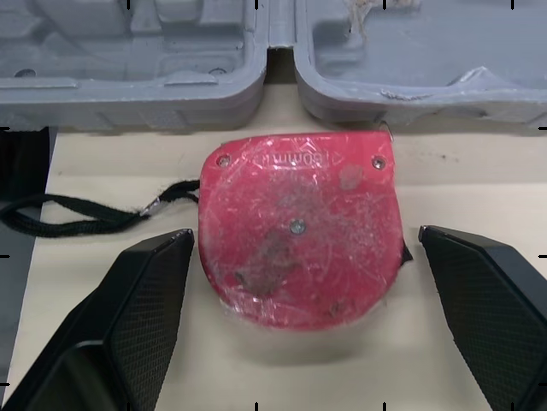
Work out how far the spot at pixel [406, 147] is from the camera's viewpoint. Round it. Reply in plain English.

It's 5 inches away.

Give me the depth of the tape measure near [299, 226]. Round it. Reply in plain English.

That's 3 inches.

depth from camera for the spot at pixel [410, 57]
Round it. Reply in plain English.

5 inches from the camera.

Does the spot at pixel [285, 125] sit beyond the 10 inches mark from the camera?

No.

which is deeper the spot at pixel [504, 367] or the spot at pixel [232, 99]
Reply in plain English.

The spot at pixel [232, 99].

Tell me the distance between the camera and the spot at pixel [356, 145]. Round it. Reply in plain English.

The camera is 4 inches from the spot at pixel [356, 145].

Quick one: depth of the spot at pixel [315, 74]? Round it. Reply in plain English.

It's roughly 4 inches from the lens.

